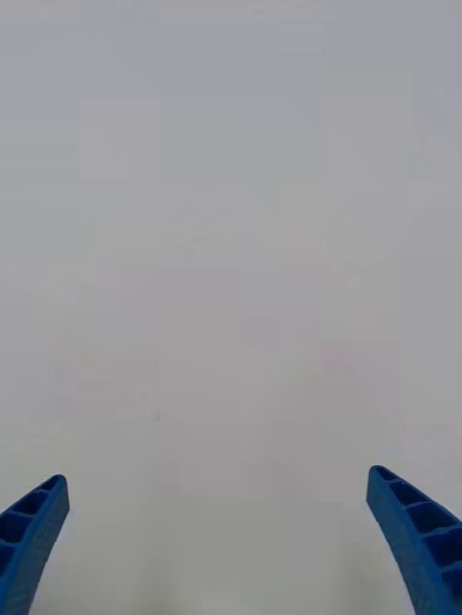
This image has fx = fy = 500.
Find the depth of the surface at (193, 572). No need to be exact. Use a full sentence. Along the camera's viewing axis, the surface at (193, 572) is 22 centimetres out.
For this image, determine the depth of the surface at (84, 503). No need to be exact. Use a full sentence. The distance between the camera and the surface at (84, 503) comes out to 23 centimetres.
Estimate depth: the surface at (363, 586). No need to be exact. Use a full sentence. The surface at (363, 586) appears at a camera distance of 20 centimetres.
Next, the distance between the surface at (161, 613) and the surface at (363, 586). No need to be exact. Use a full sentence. The real-world distance between the surface at (161, 613) and the surface at (363, 586) is approximately 10 centimetres.
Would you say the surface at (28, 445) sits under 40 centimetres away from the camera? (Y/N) Y
